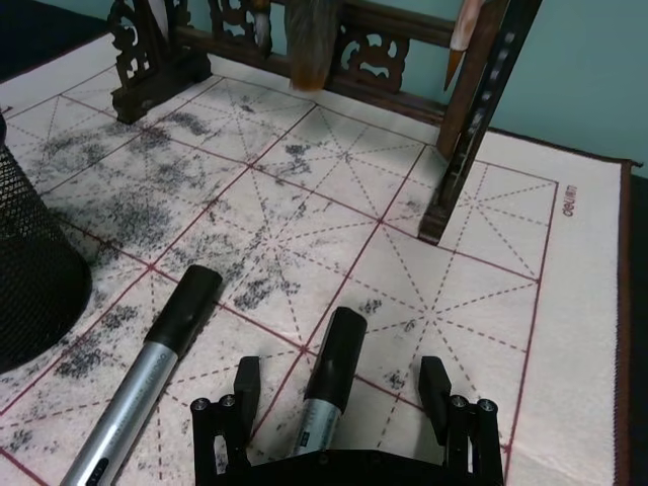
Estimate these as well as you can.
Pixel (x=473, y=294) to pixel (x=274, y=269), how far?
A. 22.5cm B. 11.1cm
B. 11.1cm
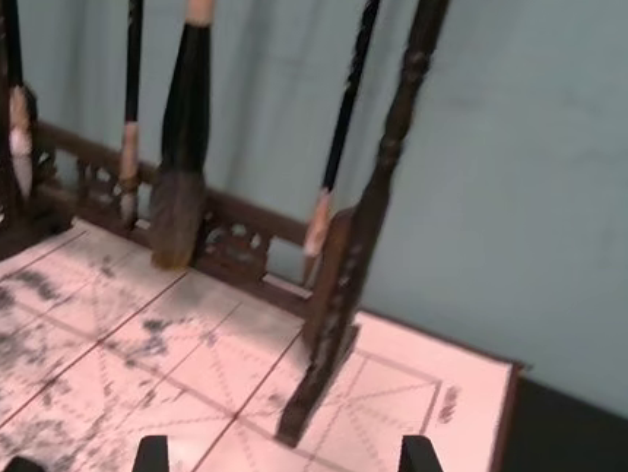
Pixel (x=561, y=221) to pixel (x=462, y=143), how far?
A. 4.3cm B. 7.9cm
B. 7.9cm
